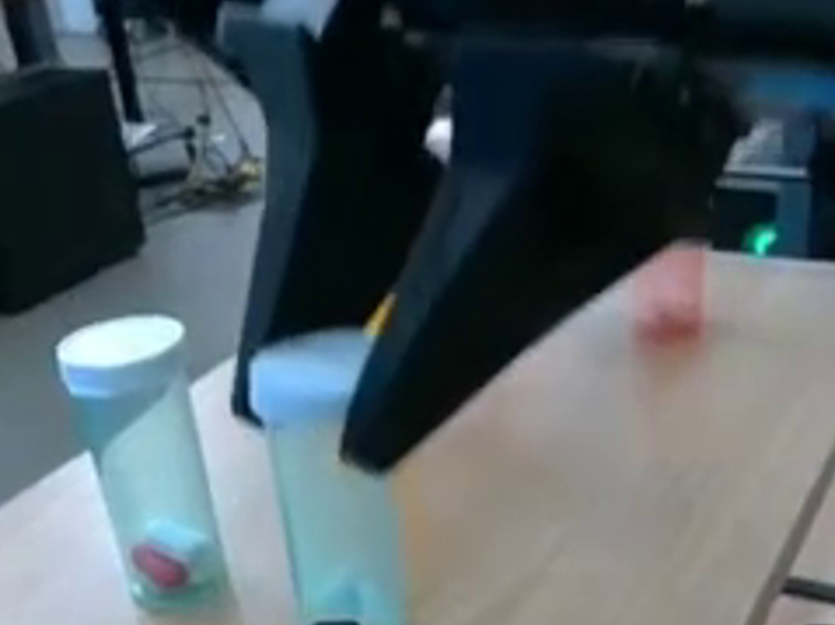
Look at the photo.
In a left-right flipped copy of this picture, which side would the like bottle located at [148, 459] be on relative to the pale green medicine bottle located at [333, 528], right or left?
Right
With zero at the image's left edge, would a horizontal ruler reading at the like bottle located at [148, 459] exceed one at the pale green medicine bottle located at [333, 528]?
No
